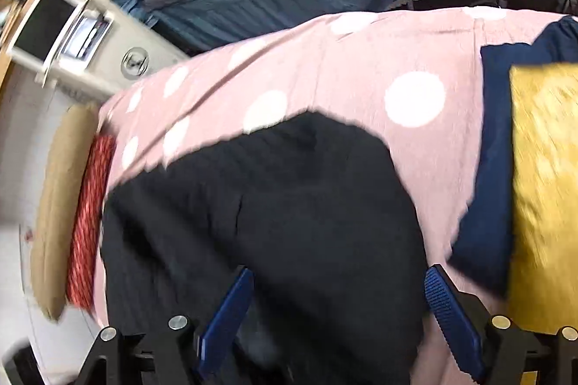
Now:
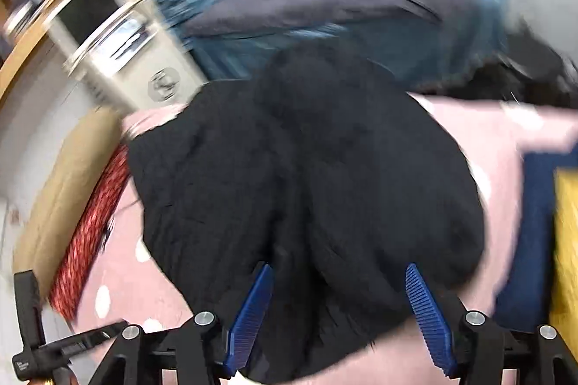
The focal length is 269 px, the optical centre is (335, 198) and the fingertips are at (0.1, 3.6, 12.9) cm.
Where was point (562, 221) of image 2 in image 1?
[520, 130]
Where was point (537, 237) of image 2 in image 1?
[497, 156]
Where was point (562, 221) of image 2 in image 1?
[519, 130]
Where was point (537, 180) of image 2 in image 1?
[497, 82]
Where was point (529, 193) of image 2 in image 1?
[488, 100]
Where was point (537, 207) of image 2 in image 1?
[497, 116]
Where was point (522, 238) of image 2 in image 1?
[479, 158]
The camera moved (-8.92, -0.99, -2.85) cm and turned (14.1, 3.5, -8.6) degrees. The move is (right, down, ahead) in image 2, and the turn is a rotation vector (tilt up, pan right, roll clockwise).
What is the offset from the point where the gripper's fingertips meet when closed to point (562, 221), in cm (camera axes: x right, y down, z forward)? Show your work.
Same point in image 1: (520, 130)
Lens distortion: too large to triangulate
Depth ≈ 15.8 cm
Right of the camera ≈ 18.4 cm
Down from the camera ≈ 1.9 cm
Offset = (right, down, depth) - fingertips = (18.4, 1.9, 15.8) - (0.1, 3.6, 12.9) = (18.3, -1.7, 2.9) cm
Between the fingers? no
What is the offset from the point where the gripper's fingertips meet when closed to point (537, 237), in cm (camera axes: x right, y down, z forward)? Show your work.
Same point in image 1: (497, 156)
Lens distortion: too large to triangulate
Depth ≈ 21.1 cm
Right of the camera ≈ 20.2 cm
Down from the camera ≈ 3.9 cm
Offset = (right, down, depth) - fingertips = (20.2, 3.9, 21.1) - (0.1, 3.6, 12.9) = (20.1, 0.3, 8.2) cm
Between the fingers? no
